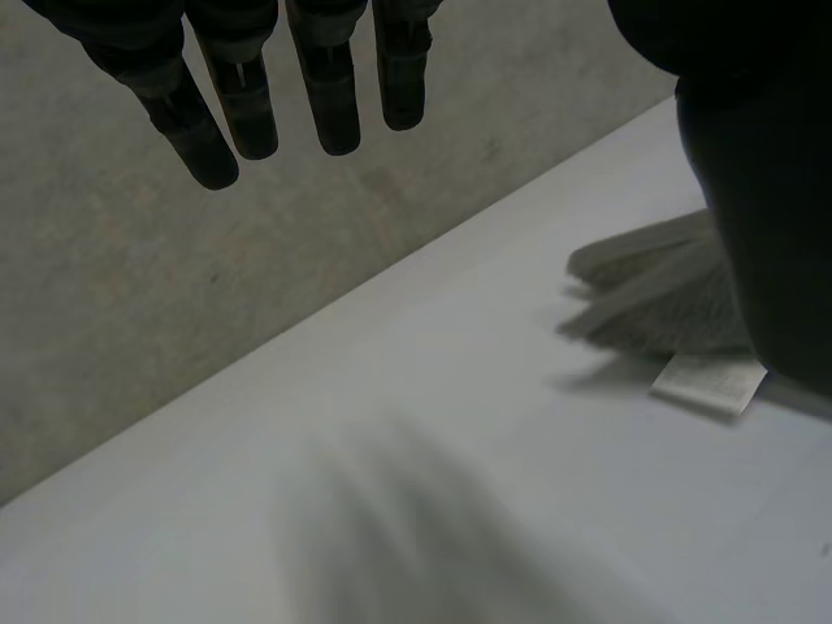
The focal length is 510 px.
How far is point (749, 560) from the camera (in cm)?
16.9
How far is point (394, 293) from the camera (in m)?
0.581
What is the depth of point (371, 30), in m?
0.625
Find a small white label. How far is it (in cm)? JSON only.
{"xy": [720, 384], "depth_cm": 23.6}
